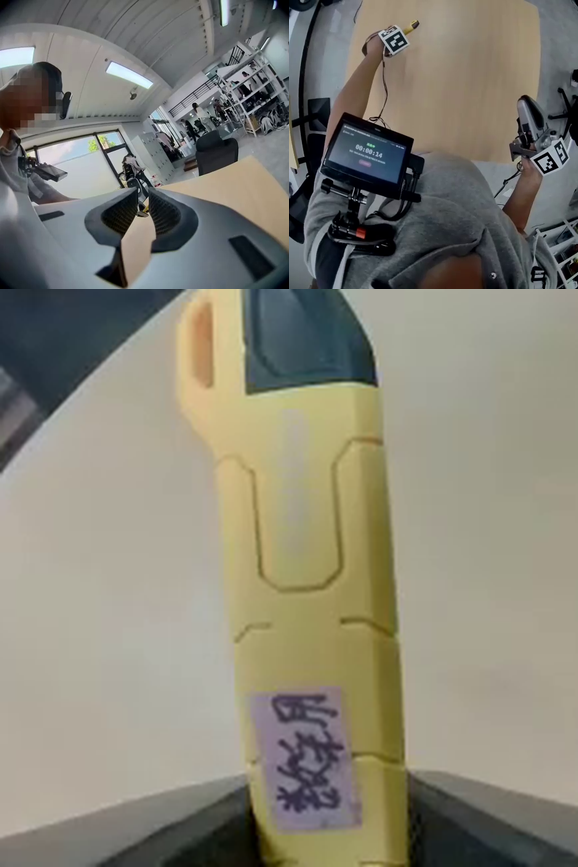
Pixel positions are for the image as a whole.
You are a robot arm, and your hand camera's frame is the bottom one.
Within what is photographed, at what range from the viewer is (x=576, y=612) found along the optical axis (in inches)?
8.38

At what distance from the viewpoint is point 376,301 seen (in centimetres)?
40.8

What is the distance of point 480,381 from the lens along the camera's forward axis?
0.313 meters

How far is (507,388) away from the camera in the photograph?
301mm

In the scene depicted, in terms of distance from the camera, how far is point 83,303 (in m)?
0.600

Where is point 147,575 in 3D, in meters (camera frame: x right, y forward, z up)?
(-0.117, 0.328, 0.002)

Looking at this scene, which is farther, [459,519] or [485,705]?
[459,519]

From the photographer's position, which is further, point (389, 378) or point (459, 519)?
point (389, 378)

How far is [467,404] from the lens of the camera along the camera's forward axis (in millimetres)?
305

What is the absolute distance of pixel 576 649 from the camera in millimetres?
204

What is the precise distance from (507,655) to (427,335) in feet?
1.072

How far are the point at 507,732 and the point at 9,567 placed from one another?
0.479 meters

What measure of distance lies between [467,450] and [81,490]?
38.0 cm

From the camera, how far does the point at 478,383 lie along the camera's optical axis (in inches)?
12.31

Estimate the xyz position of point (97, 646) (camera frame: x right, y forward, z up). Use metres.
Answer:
(-0.157, 0.315, -0.056)

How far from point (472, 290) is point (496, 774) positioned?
48.6 centimetres

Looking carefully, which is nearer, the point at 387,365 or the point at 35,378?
the point at 387,365
